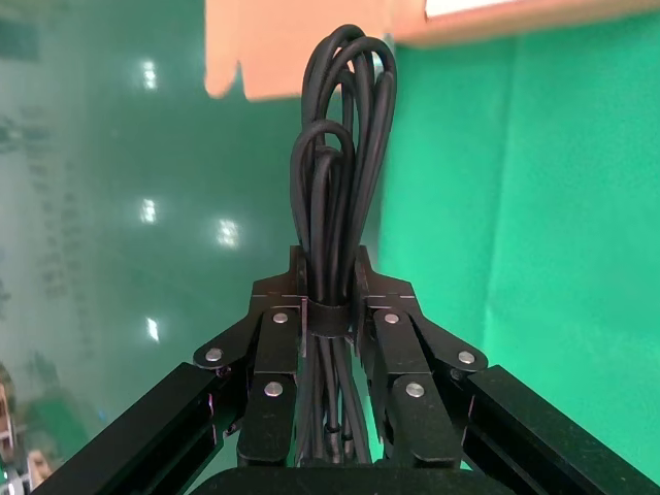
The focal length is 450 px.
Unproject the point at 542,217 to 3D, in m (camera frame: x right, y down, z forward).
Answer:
(0.163, -0.023, 0.353)

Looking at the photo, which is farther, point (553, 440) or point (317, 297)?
point (317, 297)

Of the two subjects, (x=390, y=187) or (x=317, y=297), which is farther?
(x=390, y=187)

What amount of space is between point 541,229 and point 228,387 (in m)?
0.317

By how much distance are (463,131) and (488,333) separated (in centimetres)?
17.5

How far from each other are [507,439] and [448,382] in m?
0.018

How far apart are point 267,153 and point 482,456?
460 mm

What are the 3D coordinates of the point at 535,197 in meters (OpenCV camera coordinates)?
(0.157, -0.038, 0.354)

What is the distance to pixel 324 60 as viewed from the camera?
13.7cm

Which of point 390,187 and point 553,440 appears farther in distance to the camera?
point 390,187

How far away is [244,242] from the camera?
58.3 centimetres

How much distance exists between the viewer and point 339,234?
14.9 cm

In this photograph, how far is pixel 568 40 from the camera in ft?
1.048

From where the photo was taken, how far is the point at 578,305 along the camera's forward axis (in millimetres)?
351

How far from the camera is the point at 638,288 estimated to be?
1.062 ft

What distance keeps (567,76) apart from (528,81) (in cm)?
2.6

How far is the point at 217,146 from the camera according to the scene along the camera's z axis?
0.579 m

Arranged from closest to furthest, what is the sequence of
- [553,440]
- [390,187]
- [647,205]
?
[553,440], [647,205], [390,187]

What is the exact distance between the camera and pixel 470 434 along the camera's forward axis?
104mm

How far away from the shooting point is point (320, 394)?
0.156 metres

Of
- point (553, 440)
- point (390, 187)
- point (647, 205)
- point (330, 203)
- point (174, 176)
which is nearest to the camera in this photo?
point (553, 440)

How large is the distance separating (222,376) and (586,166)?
31.9 cm

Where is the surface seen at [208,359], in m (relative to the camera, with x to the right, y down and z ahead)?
(-0.029, 0.027, 0.105)
